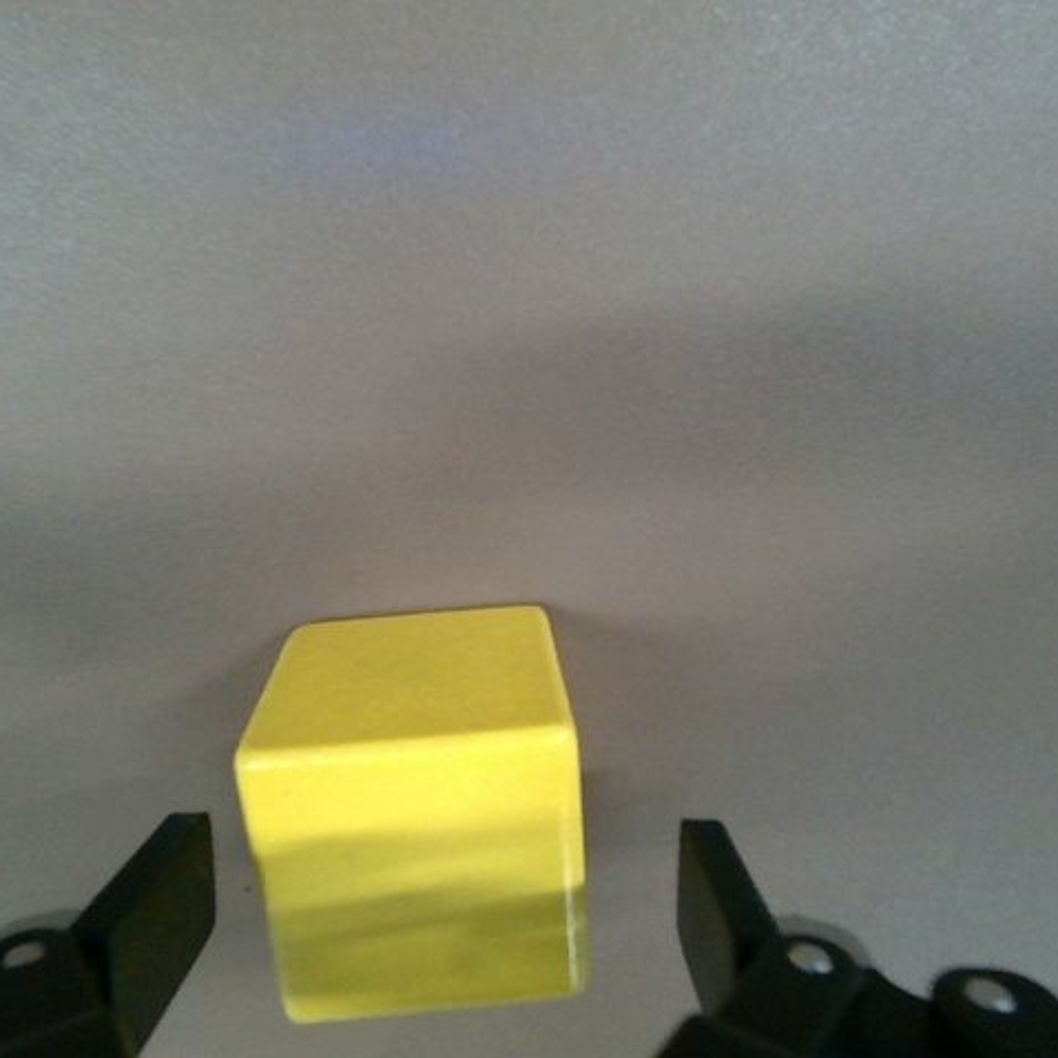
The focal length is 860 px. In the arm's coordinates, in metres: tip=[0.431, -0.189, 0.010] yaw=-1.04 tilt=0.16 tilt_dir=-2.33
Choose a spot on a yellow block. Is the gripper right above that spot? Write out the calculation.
Yellow block: at (419, 808)
Where the gripper would land: (453, 846)
Offset right in the picture: about -0.004 m
Offset up in the picture: about 0.027 m
Picture right, in the arm's axes = (cos(yaw), sin(yaw)) = (cos(-1.04), sin(-1.04)) = (0.506, -0.862)
Picture up, in the arm's axes = (-sin(yaw), cos(yaw)) = (0.862, 0.506)
Move = offset right * picture right + offset up * picture up = -0.004 * (0.506, -0.862) + 0.027 * (0.862, 0.506) = (0.021, 0.017) m
New position = tip + move = (0.431, -0.189) + (0.021, 0.017) = (0.452, -0.172) m
Distance to move = sqrt(0.021^2 + 0.017^2) = 0.027 m
Lined up (within 0.02 m)? 0.027 >= 0.02, so no
